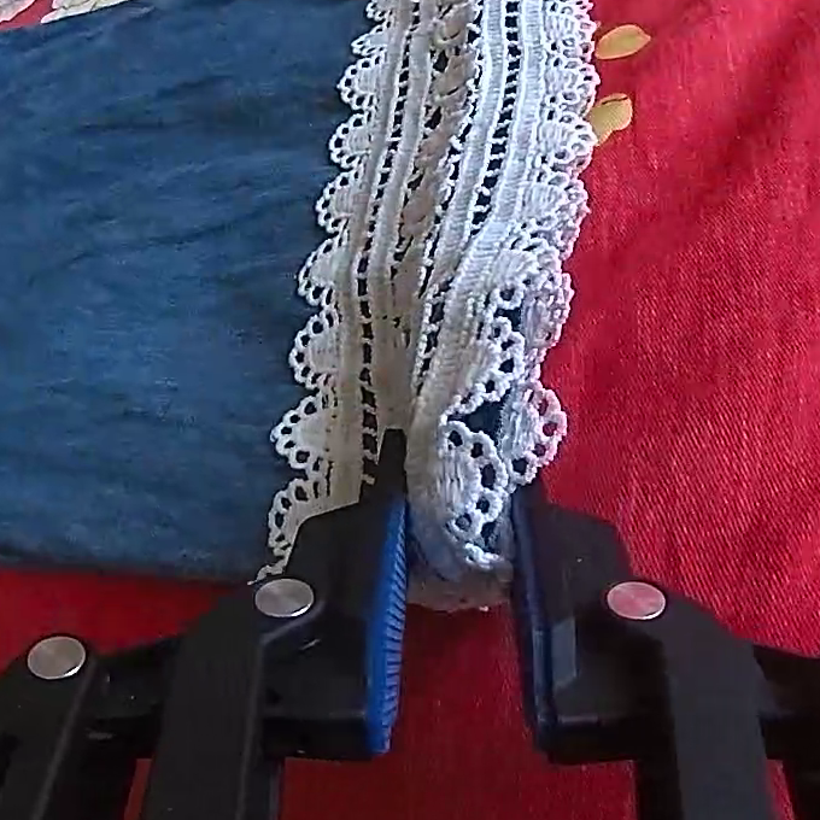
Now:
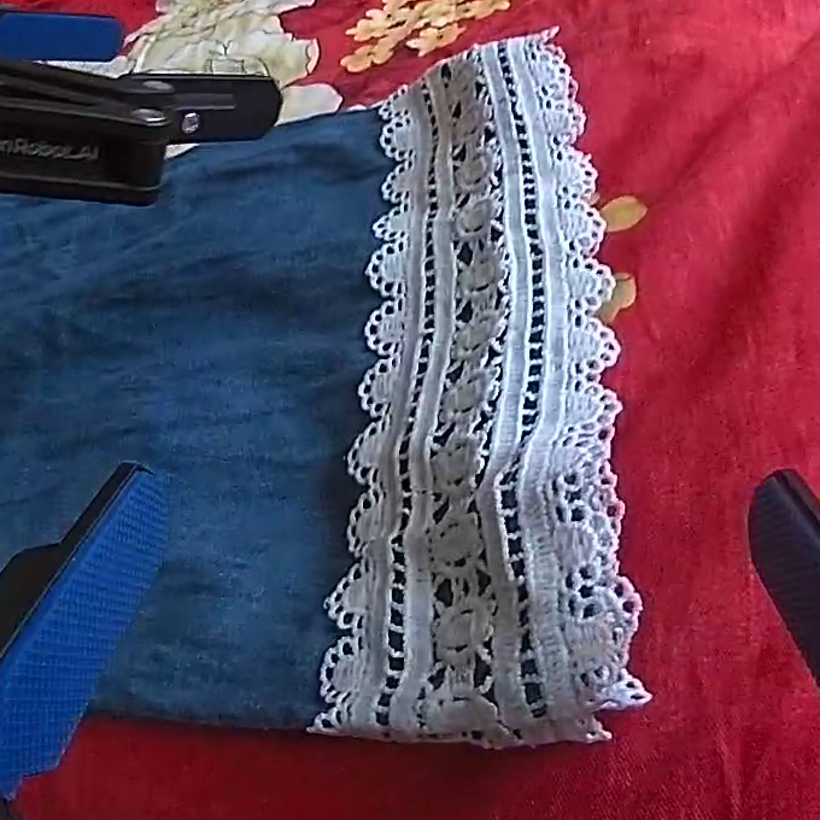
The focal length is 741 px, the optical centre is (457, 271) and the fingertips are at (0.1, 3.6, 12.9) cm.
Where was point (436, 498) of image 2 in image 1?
[396, 323]
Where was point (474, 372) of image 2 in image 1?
[432, 175]
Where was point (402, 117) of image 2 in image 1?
out of view
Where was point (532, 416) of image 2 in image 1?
[483, 213]
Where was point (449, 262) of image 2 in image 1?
[423, 71]
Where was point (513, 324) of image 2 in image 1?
[477, 122]
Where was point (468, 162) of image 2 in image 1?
out of view
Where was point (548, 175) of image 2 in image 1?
out of view
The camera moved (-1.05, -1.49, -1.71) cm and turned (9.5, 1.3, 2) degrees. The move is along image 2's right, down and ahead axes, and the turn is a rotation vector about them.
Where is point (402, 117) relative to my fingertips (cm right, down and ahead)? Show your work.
Same point in image 1: out of view, so can't triangulate
Depth by eye: about 25.2 cm
Right of the camera = (x - centre x) * depth / focal length = (402 - 457) * 25.2 / 741 = -1.9 cm
Down from the camera = (y - centre y) * depth / focal length = (117 - 271) * 25.2 / 741 = -5.2 cm
From the fingertips = (right, down, depth) - fingertips = (-1.9, -5.2, 25.2) - (0.1, 3.6, 12.9) = (-2.0, -8.8, 12.3) cm
Between the fingers? no
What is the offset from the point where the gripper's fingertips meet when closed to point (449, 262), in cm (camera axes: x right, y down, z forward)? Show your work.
Same point in image 1: (423, 71)
Lens distortion: small
Without the rotation = (423, 71) rotated by (-9.5, -1.3, -2) degrees = (403, 200)
Disparity in y = 200 - 262 = -62 px
Pixels from centre = 200 - 271 = -71 px
Depth = (focal length * move down - pixels from centre * move ahead) / disparity = (741 * (-1.49) - (-71) * (-1.71)) / (-62) = (-1104.09 - 121.41) / (-62) = -1225.5 / (-62) = 19.8 cm
Right of the camera = (x - centre x) * depth / focal length = (449 - 457) * 19.8 / 741 = -0.2 cm
Down from the camera = (y - centre y) * depth / focal length = (262 - 271) * 19.8 / 741 = -0.2 cm
From the fingertips = (right, down, depth) - fingertips = (-0.2, -0.2, 19.8) - (0.1, 3.6, 12.9) = (-0.3, -3.8, 6.9) cm
Between the fingers? no
